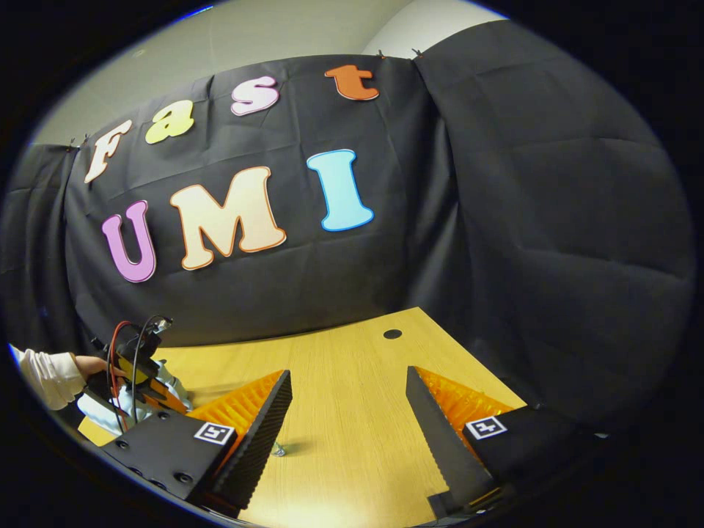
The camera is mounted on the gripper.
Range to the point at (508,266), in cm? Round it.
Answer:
65
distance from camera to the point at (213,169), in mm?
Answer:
653
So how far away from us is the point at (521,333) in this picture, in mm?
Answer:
614
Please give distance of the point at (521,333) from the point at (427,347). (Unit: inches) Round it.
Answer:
15
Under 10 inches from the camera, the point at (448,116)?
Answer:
No.
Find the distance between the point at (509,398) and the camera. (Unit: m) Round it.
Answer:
0.30
